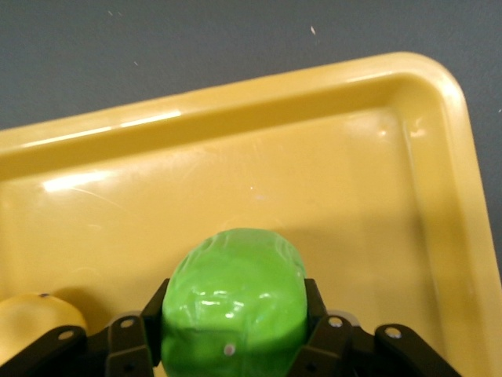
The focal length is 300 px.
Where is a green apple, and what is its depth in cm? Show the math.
Location: (234, 302)
Endpoints: (163, 302), (306, 302)
Size in pixels = 306 - 163 = 143 px
Actual size ≈ 5.8 cm
Depth = focal length × actual size / size in pixels = 300 × 5.8 / 143 = 12.2 cm
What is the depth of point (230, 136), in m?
0.198
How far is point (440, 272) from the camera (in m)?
0.193
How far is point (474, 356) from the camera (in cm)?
18.4
